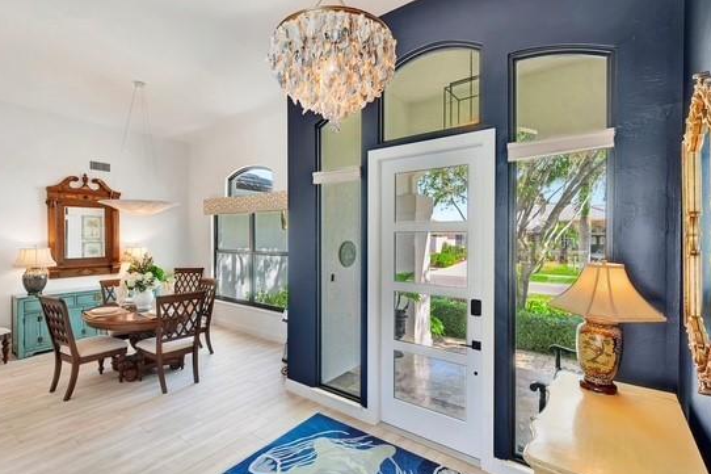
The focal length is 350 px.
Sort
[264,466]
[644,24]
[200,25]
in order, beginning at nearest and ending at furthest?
[644,24]
[264,466]
[200,25]

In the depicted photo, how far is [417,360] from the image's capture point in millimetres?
2826

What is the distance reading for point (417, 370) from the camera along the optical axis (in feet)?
9.27

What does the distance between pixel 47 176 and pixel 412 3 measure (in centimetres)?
540

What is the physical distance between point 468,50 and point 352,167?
1230mm

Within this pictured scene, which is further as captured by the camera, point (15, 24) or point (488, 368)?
point (15, 24)

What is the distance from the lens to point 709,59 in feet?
4.84

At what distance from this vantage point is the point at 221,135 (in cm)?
604

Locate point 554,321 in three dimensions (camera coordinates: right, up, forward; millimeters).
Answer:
(1245, -529, 2291)

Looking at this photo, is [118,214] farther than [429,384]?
Yes

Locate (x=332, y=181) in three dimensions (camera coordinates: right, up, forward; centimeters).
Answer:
(-22, 51, 325)

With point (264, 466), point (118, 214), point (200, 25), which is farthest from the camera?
point (118, 214)

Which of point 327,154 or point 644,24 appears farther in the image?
point 327,154

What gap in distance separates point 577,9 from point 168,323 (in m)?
4.20

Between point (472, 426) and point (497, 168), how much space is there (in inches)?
70.1

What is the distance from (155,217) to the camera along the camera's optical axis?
241 inches

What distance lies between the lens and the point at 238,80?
4.11m

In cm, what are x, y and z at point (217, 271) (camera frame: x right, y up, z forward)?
(-252, -62, 632)

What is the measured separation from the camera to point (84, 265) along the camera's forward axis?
5.25 m

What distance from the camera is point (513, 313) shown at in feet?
7.68

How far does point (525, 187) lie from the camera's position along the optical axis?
2.35 m

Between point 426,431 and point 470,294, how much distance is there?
1.13m

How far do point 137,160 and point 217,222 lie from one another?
5.47 feet
